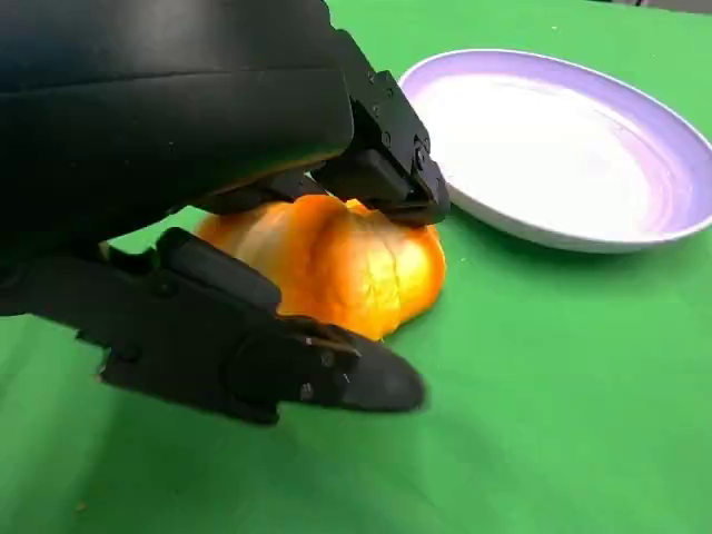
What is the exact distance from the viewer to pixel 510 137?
27.7 centimetres

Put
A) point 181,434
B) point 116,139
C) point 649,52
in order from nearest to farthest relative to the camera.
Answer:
point 116,139 → point 181,434 → point 649,52

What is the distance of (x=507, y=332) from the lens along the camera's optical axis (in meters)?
0.186

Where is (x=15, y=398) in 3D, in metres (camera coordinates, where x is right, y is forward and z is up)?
(-0.119, 0.148, -0.045)

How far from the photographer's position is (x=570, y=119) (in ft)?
0.977

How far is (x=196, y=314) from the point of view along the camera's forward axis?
3.20 inches

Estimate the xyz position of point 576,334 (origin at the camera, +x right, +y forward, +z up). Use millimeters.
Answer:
(93, 189, -29)

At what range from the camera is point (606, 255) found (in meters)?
0.222

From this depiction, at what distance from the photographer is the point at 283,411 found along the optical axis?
0.508ft

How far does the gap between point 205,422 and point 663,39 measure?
516 mm

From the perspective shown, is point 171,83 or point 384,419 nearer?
point 171,83

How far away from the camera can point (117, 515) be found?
0.130 m

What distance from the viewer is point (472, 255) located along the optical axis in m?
0.212

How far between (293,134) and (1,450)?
0.145 meters

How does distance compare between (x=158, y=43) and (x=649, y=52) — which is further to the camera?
(x=649, y=52)

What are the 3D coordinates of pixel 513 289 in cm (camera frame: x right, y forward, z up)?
(6.9, 20.1, -1.0)

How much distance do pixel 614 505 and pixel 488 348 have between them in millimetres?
67

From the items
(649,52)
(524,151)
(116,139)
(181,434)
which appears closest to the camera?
(116,139)

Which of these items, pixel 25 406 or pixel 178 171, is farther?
pixel 25 406

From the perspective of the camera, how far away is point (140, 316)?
0.252 ft

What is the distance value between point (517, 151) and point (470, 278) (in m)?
0.111

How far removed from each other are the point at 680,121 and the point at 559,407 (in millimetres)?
223

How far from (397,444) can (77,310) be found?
11.3 cm
